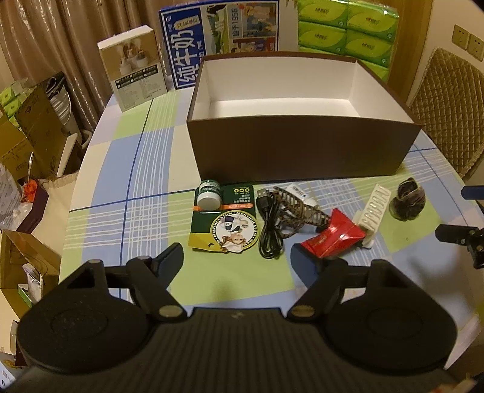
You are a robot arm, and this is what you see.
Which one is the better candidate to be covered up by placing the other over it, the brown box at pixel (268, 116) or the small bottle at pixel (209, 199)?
The small bottle.

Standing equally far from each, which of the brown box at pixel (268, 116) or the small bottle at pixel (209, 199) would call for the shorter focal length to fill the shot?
The brown box.

